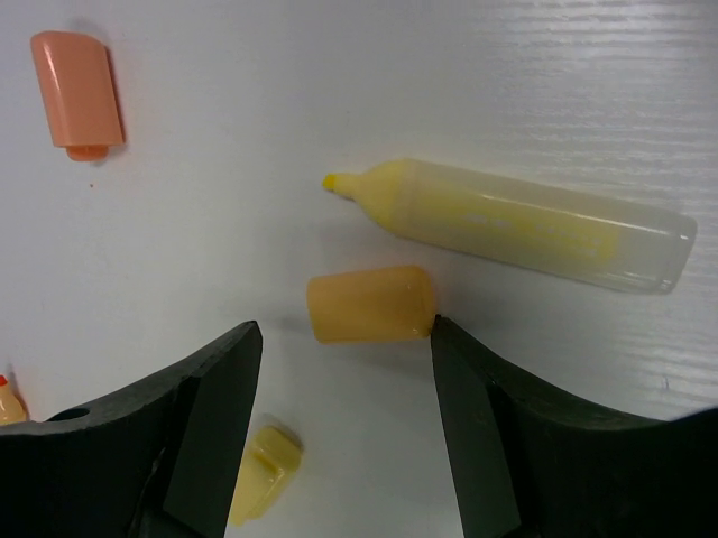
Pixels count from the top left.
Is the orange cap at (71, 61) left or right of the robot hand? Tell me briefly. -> Hmm, left.
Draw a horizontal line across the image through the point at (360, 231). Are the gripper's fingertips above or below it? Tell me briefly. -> The gripper's fingertips appear below the point at (360, 231) in the image.
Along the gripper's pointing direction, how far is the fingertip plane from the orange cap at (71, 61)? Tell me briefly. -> Still 8.1 cm.
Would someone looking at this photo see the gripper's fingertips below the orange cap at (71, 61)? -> Yes.
